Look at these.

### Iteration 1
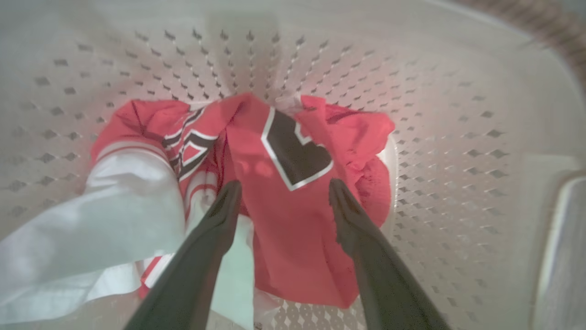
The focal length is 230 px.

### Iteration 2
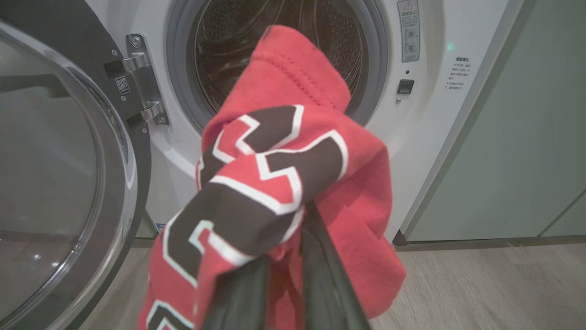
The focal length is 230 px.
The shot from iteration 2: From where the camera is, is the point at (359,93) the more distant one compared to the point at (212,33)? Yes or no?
Yes.
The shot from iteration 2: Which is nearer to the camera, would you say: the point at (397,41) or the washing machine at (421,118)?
The point at (397,41).
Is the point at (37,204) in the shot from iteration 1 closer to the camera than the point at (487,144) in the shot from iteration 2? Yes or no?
Yes.
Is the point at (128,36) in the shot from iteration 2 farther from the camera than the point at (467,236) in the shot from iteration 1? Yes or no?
Yes.
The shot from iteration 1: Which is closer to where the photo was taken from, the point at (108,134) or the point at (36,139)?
The point at (36,139).
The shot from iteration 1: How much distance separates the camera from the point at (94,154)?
164 mm.
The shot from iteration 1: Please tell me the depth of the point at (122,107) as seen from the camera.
164 mm.
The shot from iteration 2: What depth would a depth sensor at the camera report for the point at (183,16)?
298 mm.
